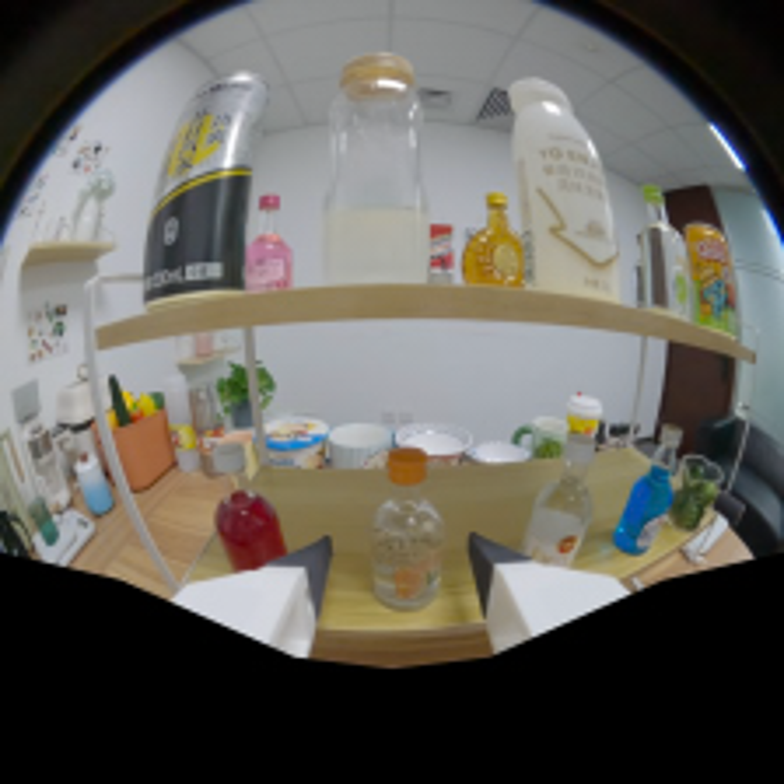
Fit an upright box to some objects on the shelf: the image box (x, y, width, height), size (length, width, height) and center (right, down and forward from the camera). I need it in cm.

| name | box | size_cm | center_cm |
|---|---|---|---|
| clear bottle with orange cap | [371, 448, 73, 161] | [3.5, 2.1, 9.7] | [0.8, 7.9, 14.0] |

